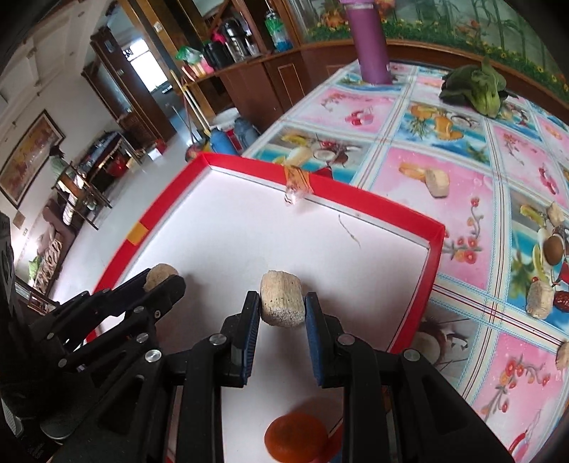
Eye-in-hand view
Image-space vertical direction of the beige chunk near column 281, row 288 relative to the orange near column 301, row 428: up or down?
Up

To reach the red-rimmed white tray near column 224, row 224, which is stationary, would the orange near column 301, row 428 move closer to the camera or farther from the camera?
Farther

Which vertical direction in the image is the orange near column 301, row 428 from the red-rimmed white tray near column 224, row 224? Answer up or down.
Down

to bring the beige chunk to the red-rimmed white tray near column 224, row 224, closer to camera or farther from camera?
Farther

